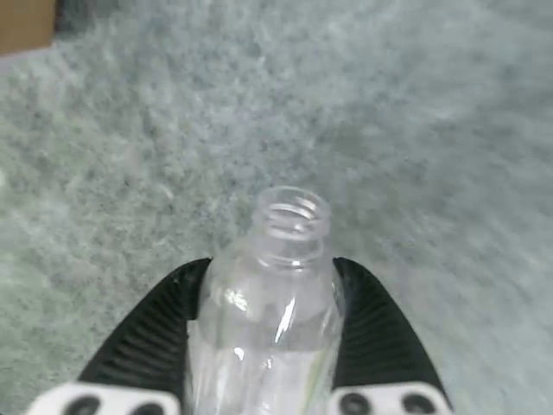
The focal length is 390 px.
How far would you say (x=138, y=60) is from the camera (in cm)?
11.3

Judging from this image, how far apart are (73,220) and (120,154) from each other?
0.112 feet

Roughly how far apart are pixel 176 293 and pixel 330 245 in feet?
0.169

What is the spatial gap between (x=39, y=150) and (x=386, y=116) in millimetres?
112

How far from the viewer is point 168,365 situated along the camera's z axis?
0.287 ft

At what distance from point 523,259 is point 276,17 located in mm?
114

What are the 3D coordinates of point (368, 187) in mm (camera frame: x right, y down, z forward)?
(28, -7, 127)

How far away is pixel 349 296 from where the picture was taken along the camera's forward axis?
114 millimetres

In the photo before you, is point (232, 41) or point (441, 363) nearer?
point (232, 41)

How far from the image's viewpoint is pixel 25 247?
148 millimetres

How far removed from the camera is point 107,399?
0.241 feet

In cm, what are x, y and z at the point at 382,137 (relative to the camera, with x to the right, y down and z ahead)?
(3.0, -2.2, 11.9)

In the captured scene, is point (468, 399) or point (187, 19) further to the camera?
point (468, 399)

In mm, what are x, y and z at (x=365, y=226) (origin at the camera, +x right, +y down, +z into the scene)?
(28, 6, 134)

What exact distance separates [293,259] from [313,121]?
0.044m

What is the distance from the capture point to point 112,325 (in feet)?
0.537

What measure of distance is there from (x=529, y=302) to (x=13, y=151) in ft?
0.621

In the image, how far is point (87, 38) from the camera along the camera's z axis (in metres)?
0.111

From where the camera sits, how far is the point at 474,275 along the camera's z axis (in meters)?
0.141

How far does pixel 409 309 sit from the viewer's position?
15.0cm

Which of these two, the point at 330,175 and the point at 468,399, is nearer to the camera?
the point at 330,175
